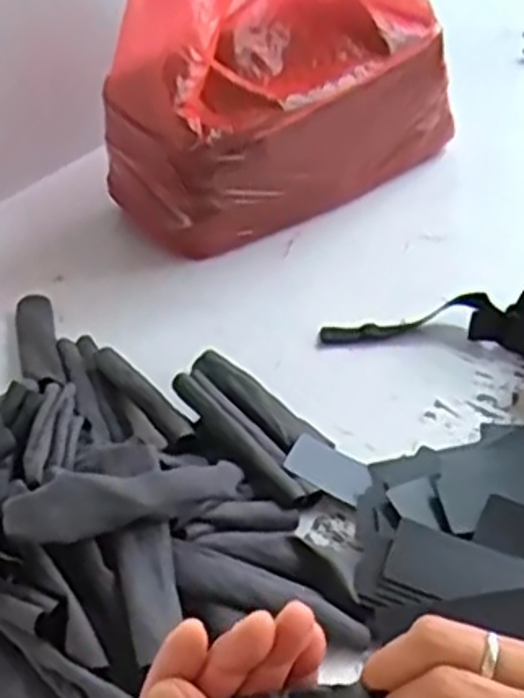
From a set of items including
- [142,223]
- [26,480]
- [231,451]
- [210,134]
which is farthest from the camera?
[142,223]

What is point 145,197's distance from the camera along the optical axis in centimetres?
95.2

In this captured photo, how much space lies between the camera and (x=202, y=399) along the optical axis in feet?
2.326

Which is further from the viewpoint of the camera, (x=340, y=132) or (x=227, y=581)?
(x=340, y=132)

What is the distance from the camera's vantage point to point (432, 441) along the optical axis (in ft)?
2.355

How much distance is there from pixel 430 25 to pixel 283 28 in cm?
15.0

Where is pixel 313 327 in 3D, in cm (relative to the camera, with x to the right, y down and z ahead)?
(4.7, -1.9, 84.7)

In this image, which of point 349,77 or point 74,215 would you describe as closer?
point 349,77

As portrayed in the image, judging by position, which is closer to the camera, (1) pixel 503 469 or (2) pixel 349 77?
(1) pixel 503 469

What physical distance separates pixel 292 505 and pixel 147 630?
160 millimetres

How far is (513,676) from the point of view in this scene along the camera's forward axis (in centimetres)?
30.2

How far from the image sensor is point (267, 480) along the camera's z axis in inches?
26.26

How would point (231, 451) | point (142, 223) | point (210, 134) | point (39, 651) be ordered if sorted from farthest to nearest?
1. point (142, 223)
2. point (210, 134)
3. point (231, 451)
4. point (39, 651)

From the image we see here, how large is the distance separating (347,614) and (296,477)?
0.382 ft

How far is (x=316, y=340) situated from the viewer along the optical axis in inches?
32.75

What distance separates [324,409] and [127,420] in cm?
16.3

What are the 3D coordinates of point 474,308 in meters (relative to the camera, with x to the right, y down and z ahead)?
(0.187, -0.035, 0.812)

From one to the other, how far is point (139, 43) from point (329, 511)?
0.466m

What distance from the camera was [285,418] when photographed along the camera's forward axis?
2.411 ft

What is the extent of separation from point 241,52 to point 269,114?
99mm

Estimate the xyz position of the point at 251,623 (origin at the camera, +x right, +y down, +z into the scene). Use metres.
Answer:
(-0.004, 0.095, 0.311)

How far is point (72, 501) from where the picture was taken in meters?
0.549

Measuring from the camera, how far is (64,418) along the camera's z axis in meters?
0.676
